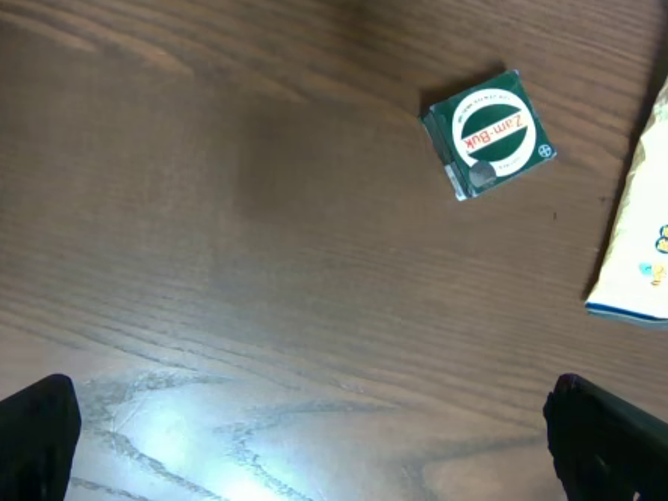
Measured across, the green packet at (490,141) comes to 6 centimetres.
